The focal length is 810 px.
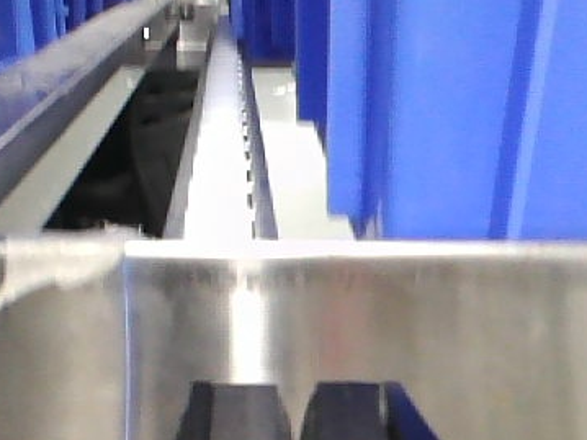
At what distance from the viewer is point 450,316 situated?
0.198 meters

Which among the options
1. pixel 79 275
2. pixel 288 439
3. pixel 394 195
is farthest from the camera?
pixel 394 195

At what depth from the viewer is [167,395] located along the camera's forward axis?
192 millimetres

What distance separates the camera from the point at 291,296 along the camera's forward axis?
19.4cm

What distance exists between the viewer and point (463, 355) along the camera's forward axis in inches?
7.80

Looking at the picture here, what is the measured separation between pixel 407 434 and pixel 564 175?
0.433 ft

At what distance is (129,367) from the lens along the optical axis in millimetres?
189

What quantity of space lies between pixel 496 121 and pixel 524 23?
0.081ft

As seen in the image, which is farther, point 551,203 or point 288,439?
point 551,203

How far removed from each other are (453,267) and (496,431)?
41mm

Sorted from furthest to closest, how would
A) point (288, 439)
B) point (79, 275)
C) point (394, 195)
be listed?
point (394, 195) > point (79, 275) > point (288, 439)

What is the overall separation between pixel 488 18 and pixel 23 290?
12.6 cm

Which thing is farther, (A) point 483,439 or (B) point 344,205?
(B) point 344,205

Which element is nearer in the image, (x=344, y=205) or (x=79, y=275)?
(x=79, y=275)

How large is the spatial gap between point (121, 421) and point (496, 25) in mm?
130

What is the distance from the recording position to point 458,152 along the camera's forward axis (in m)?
0.210

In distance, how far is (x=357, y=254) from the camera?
19.7 centimetres

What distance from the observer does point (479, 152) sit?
211mm

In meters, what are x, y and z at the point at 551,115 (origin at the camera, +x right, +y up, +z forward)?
(0.064, 0.026, 0.206)

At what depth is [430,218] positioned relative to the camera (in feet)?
0.695

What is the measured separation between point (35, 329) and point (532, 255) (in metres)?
0.117

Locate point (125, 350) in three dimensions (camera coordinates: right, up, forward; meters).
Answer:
(-0.039, -0.030, 0.189)

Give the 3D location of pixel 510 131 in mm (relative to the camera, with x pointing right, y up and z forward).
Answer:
(54, 22, 207)
